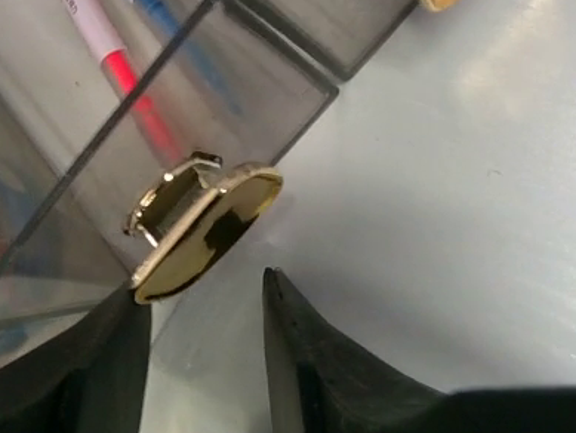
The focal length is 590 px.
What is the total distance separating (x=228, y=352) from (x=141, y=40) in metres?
0.090

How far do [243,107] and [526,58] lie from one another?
64 millimetres

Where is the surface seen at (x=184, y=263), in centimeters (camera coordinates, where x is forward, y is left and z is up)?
(12.0, 2.2, -1.0)

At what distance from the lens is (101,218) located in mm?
111

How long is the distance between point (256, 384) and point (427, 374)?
1.71 inches

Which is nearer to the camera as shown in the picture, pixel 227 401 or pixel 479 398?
pixel 479 398

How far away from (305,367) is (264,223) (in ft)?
0.232

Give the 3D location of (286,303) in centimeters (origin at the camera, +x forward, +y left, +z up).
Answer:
(12.0, 0.1, -1.8)

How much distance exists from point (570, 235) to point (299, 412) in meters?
0.084

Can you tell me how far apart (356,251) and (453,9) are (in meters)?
0.061

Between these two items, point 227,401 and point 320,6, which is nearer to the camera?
point 320,6

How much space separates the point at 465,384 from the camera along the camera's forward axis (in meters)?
0.136

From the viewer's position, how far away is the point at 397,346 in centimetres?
14.1

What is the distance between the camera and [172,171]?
0.115m

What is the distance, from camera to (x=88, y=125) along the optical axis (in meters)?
0.174

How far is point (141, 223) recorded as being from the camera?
0.117 m

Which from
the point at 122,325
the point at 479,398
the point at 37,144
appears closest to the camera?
the point at 479,398

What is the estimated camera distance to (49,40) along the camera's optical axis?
0.181 m

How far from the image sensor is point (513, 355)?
0.435 ft

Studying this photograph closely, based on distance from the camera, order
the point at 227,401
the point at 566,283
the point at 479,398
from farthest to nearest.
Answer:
the point at 227,401, the point at 566,283, the point at 479,398

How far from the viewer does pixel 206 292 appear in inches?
6.29

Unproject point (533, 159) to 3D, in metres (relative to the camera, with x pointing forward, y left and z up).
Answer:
(0.132, -0.053, 0.012)

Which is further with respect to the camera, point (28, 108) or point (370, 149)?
point (28, 108)
